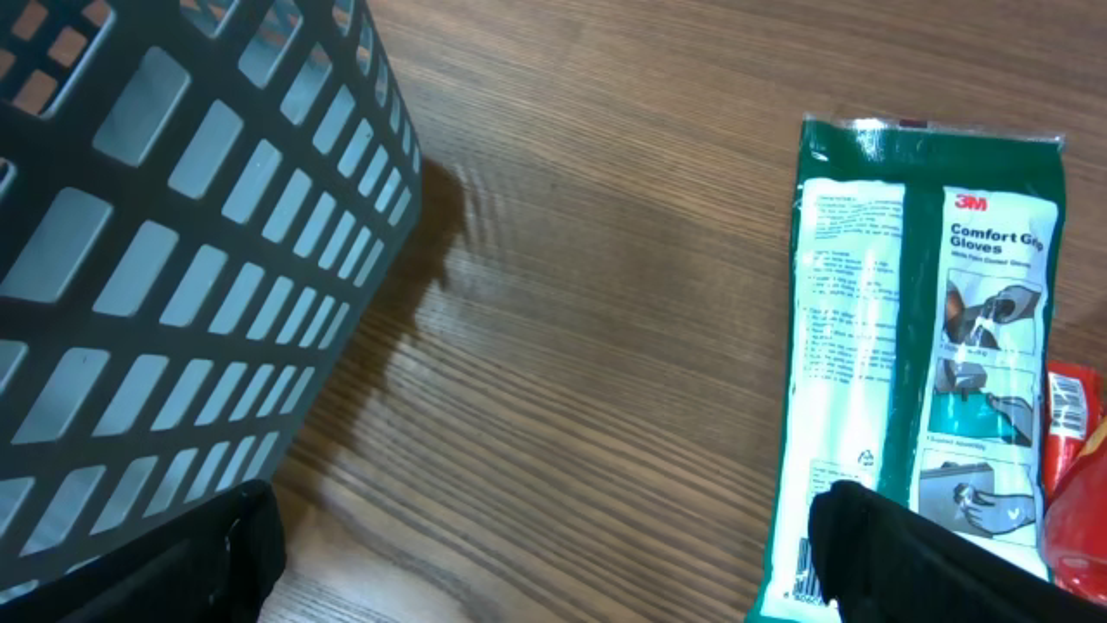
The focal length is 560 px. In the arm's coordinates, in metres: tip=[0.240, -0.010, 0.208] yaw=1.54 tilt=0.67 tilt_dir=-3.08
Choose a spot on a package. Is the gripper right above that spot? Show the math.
Package: pixel (927, 208)
Where the gripper would land: (582, 457)
Error right in the image ≈ 0.188 m
Error up in the image ≈ 0.133 m
Image right, in the arm's axes = (cos(yaw), sin(yaw)) = (cos(1.54), sin(1.54)) = (0.031, 1.000)
Image up, in the arm's axes = (-sin(yaw), cos(yaw)) = (-1.000, 0.031)
Move = error right × image right + error up × image up = 0.188 × (0.031, 1.000) + 0.133 × (-1.000, 0.031) = (-0.127, 0.192) m
Target = tip + move = (0.240, -0.010) + (-0.127, 0.192) = (0.113, 0.182) m
Distance to move = √((-0.127)² + 0.192²) = 0.230 m
Lined up (within 0.02 m)? 0.230 ≥ 0.02, so no
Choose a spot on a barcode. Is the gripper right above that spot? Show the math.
Barcode: pixel (1066, 391)
Where the gripper would land: (582, 457)
Error right in the image ≈ 0.252 m
Error up in the image ≈ 0.035 m
Image right, in the arm's axes = (cos(yaw), sin(yaw)) = (cos(1.54), sin(1.54)) = (0.031, 1.000)
Image up, in the arm's axes = (-sin(yaw), cos(yaw)) = (-1.000, 0.031)
Move = error right × image right + error up × image up = 0.252 × (0.031, 1.000) + 0.035 × (-1.000, 0.031) = (-0.027, 0.253) m
Target = tip + move = (0.240, -0.010) + (-0.027, 0.253) = (0.213, 0.243) m
Distance to move = √((-0.027)² + 0.253²) = 0.254 m
Lined up (within 0.02 m)? 0.254 ≥ 0.02, so no
